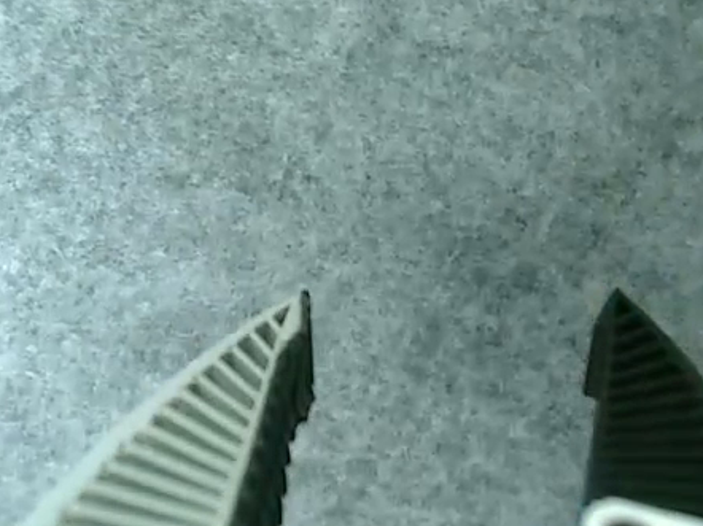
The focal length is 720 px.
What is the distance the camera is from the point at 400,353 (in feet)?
0.590

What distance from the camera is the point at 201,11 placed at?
171 millimetres

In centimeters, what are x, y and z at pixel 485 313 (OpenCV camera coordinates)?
(3.3, 1.2, 17.8)

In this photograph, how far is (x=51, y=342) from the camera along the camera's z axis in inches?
7.10

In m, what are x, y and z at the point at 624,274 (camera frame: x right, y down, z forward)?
(0.067, 0.003, 0.177)

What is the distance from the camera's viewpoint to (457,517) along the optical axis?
18.4 cm

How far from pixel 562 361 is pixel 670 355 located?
2.89 inches

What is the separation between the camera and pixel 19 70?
6.85 inches

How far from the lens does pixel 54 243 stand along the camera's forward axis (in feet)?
0.585

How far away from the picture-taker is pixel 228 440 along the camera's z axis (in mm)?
95

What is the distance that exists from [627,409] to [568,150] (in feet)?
0.294

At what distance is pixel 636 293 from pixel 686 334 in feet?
0.053

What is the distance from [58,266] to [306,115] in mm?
70

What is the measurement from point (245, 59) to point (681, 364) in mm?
118

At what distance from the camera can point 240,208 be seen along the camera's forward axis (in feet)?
0.579

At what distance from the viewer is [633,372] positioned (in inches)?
4.12

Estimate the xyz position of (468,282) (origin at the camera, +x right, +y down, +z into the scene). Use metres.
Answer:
(0.029, 0.005, 0.177)

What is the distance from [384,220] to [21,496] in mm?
111
